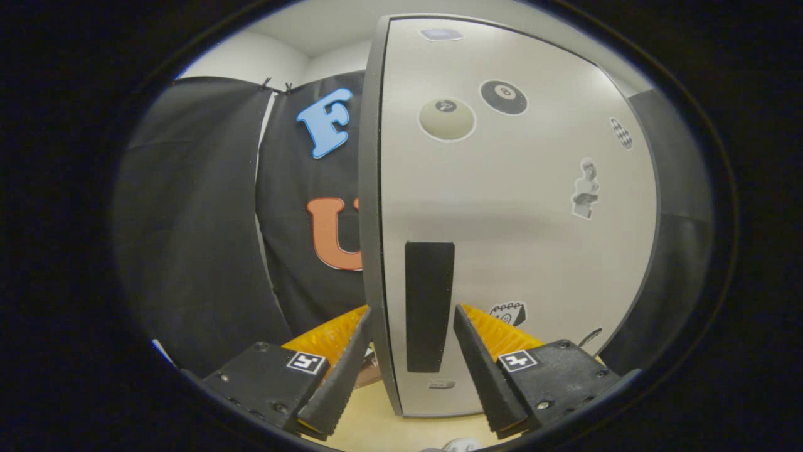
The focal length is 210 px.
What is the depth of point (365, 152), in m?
0.140
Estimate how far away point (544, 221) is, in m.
0.135
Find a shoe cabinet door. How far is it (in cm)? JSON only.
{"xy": [514, 207], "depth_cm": 13.6}
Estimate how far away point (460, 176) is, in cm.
13.8
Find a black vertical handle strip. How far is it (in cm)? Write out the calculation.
Position in the image: (428, 301)
Edge pixels: (405, 307), (450, 307)
Apparent size = 450 - 405 = 45 px
Real size: about 3.6 cm
Depth = focal length * real size / apparent size = 210 * 3.6 / 45 = 16.8 cm
